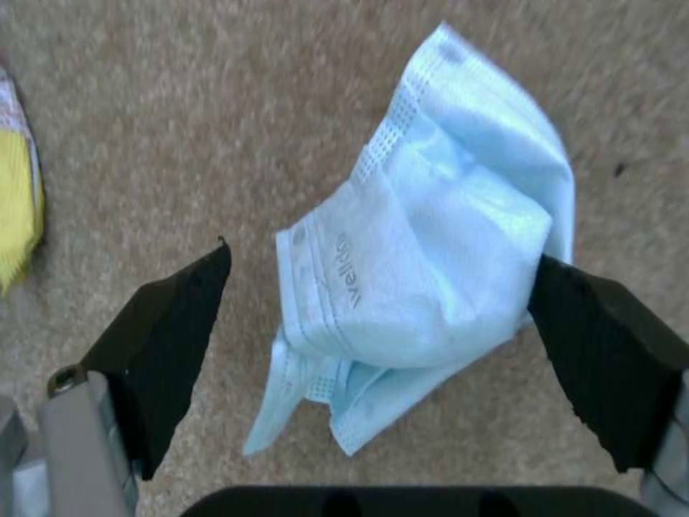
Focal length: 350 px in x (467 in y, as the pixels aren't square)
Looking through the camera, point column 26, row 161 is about 17.2 cm away.
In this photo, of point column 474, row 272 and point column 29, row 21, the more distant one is point column 29, row 21.
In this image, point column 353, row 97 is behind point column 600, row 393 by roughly 5.2 cm.
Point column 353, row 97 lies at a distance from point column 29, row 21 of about 17.1 cm.
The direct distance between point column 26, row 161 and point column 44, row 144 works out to 1.0 cm.
